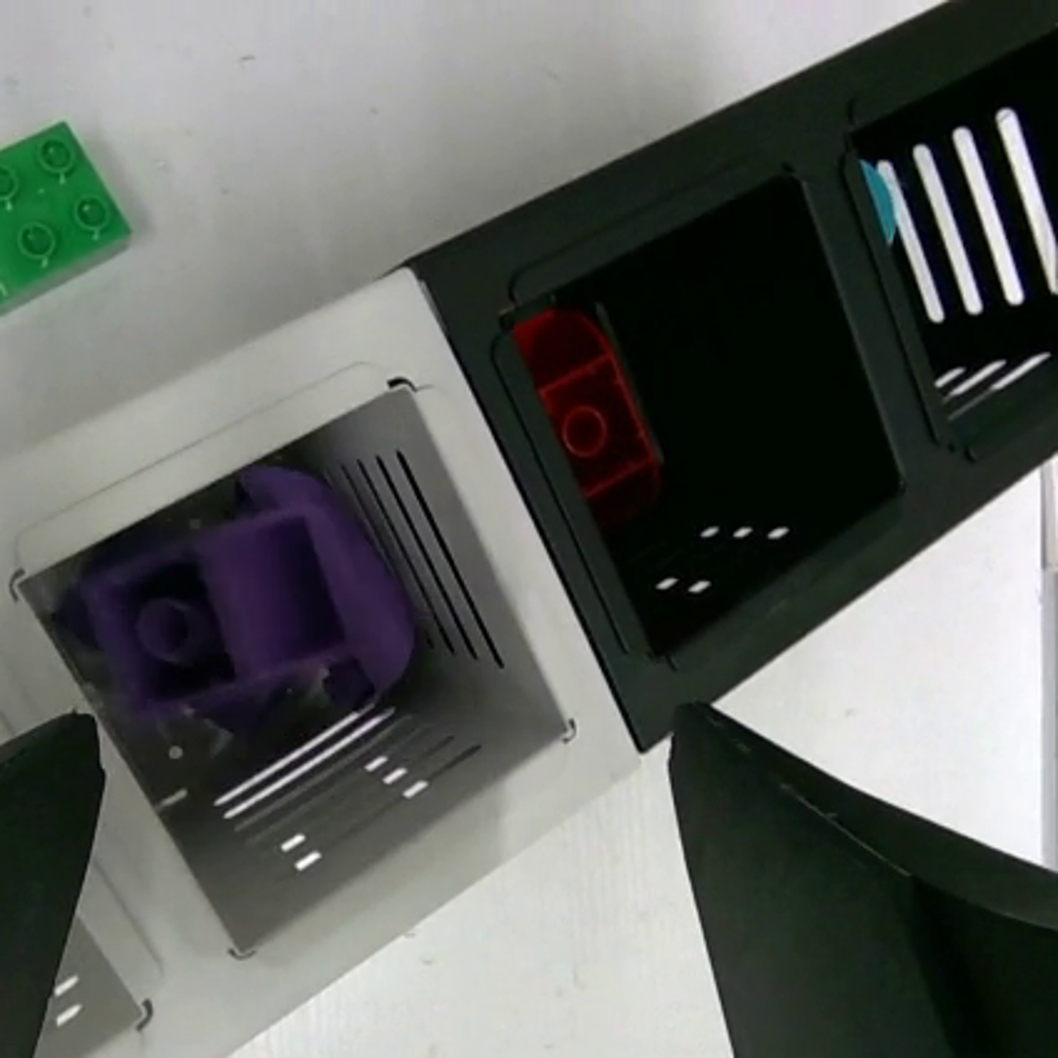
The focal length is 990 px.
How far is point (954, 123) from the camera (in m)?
0.26
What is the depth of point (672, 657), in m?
0.20
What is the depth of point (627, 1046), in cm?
36.0
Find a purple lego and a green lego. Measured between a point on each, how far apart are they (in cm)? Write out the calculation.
Purple lego: at (233, 612), depth ~ 20.2 cm
Green lego: at (18, 223), depth ~ 24.9 cm
Difference in the image plane ~ 11.8 cm
Depth difference = 24.9 - 20.2 = 4.7 cm
Distance = sqrt(difference in the image plane**2 + depth difference**2) = sqrt(11.8**2 + 4.7**2) = 12.7 cm
